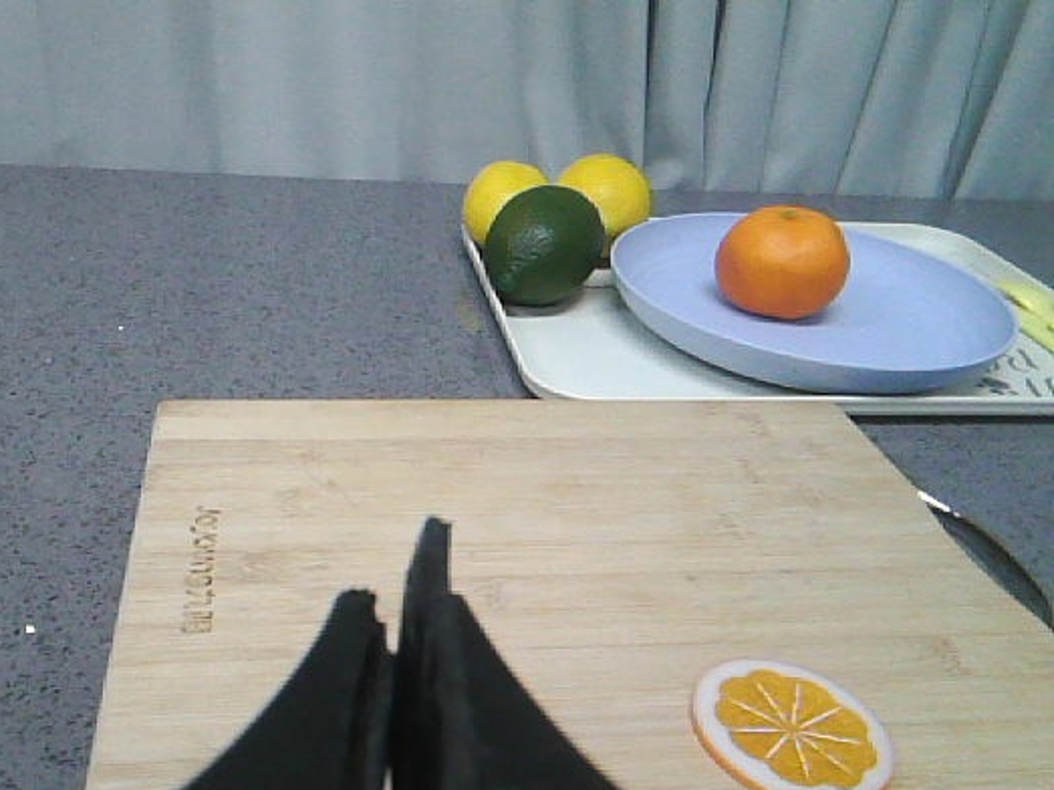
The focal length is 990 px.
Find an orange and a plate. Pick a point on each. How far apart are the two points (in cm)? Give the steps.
Orange: at (782, 260), depth ≈ 56.3 cm
Plate: at (913, 323), depth ≈ 61.4 cm
Offset across the image ≈ 10.4 cm
Depth offset = 61.4 - 56.3 = 5.1 cm
Straight-line distance = √(offset across the image² + depth offset²) = √(10.4² + 5.1²) = 11.6 cm
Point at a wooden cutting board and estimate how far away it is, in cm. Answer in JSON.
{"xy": [643, 543], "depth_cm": 38.3}
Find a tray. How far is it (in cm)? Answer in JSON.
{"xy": [585, 351], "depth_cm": 55.7}
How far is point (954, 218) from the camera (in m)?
0.814
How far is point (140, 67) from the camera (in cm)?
73.6
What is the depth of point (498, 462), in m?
0.424
